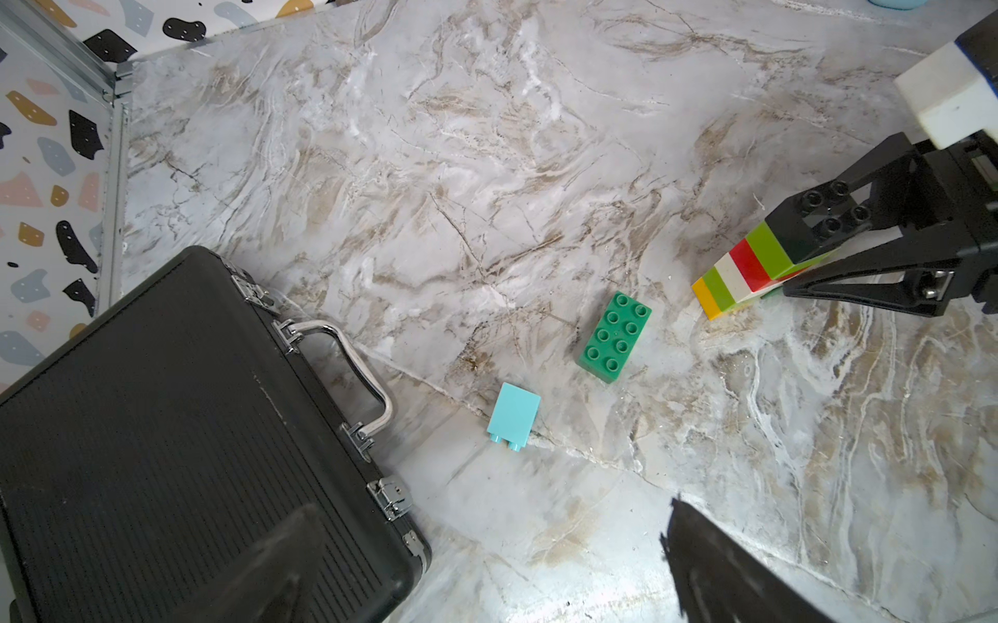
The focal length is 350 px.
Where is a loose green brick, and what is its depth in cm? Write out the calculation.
Pixel: (615, 336)
Edges: (594, 375), (636, 300)
Span in pixels = √((636 − 594)² + (375 − 300)²) = 86 px
Actual span ≈ 6.8 cm
Distance = focal length × actual span / span in pixels = 350 × 6.8 / 86 = 27.7 cm
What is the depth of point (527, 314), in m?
0.31
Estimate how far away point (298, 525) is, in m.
0.09
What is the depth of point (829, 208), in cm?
20.6
